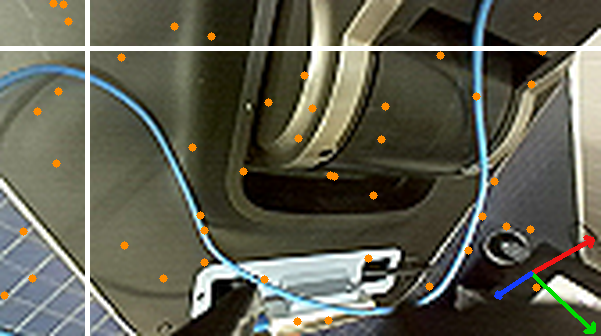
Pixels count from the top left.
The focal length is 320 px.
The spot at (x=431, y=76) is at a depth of 172 mm.
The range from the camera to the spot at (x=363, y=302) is 303 mm.
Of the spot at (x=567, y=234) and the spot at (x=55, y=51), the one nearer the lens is the spot at (x=55, y=51).
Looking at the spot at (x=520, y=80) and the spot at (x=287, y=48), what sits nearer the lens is the spot at (x=287, y=48).
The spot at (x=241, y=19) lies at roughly 185 mm from the camera.
